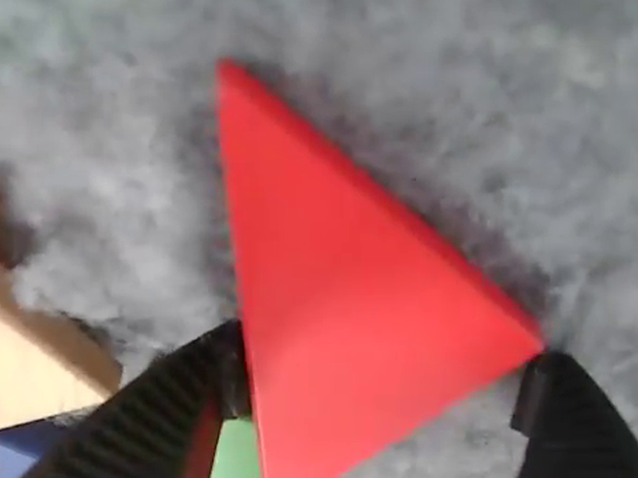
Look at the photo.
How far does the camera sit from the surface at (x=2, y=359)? 0.11 m.
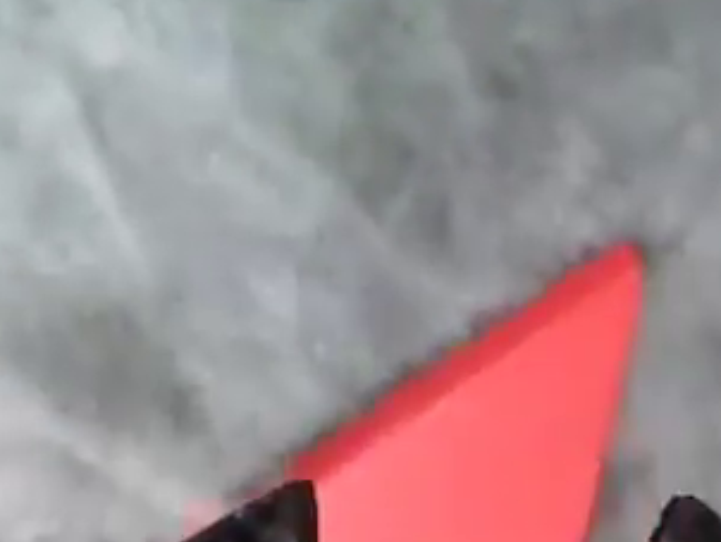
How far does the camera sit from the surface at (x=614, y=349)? 0.12 m.
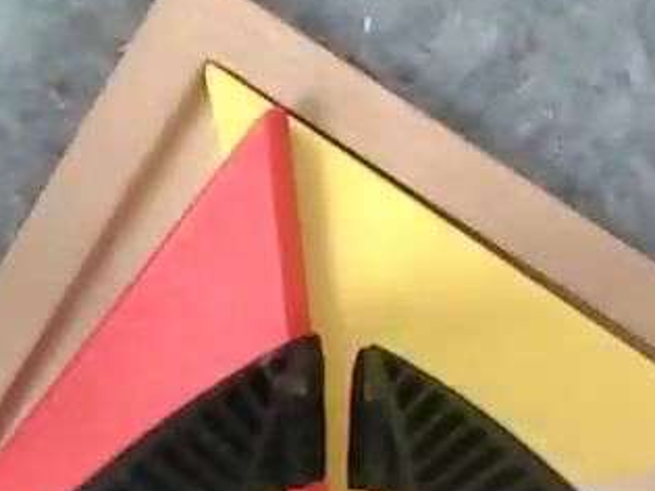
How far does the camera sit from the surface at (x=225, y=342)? 0.13 m.
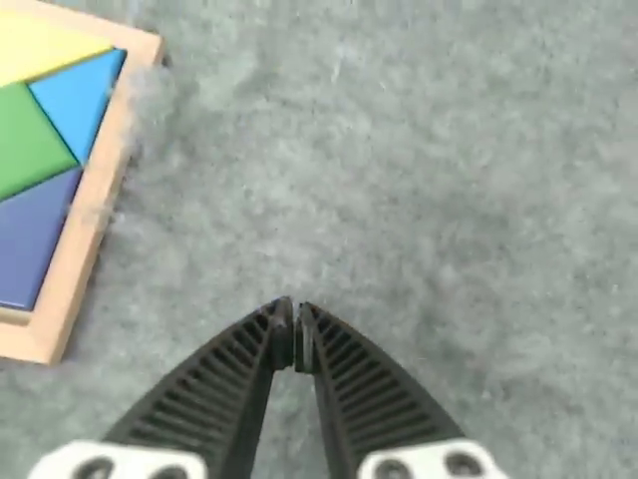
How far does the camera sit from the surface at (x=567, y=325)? 0.18 m.
